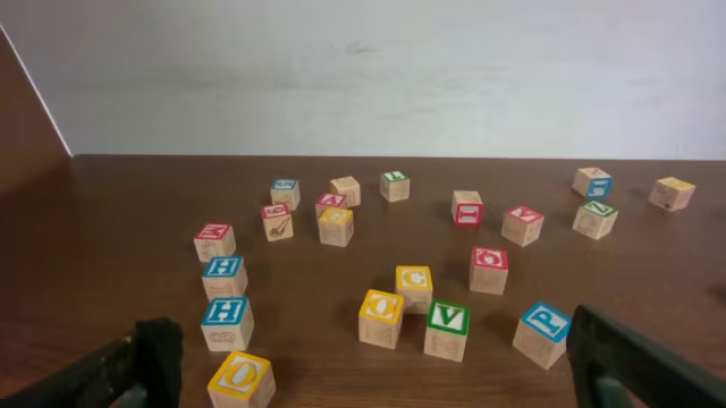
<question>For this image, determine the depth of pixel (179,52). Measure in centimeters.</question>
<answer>About 55.8 cm</answer>
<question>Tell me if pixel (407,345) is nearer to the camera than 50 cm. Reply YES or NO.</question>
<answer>YES</answer>
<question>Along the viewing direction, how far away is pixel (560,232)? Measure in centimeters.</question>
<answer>About 42.7 cm</answer>
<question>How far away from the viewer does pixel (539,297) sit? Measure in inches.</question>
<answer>About 13.3 in</answer>
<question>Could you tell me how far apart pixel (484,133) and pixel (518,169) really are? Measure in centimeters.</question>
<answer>About 7.9 cm</answer>
